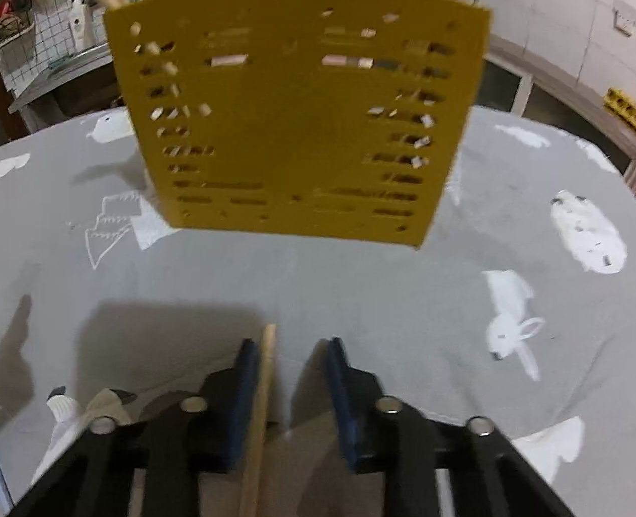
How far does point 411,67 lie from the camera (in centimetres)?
9.7

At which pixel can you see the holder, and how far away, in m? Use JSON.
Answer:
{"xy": [298, 127], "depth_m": 0.121}

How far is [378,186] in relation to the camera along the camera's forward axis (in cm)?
14.3

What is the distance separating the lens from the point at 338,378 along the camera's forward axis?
0.092 metres

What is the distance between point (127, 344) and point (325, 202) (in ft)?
0.393

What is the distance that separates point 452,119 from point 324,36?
0.061 metres

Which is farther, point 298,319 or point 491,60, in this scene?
point 491,60

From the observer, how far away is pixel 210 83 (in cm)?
10.4

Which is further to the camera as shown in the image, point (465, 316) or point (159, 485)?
point (465, 316)

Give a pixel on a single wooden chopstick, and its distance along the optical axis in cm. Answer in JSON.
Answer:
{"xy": [252, 489], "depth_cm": 9.1}

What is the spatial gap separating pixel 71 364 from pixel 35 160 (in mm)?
270

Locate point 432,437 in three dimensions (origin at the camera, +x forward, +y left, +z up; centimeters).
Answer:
(6.4, -2.9, -4.3)

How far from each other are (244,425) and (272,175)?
0.108 metres

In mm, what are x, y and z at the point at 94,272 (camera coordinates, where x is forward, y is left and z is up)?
(145, 127, -7)

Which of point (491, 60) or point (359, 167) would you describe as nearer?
point (359, 167)

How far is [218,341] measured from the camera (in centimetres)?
12.9

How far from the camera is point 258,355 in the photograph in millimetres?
119

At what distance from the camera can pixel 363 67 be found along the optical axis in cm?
9.9

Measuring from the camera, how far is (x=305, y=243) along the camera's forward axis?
167mm
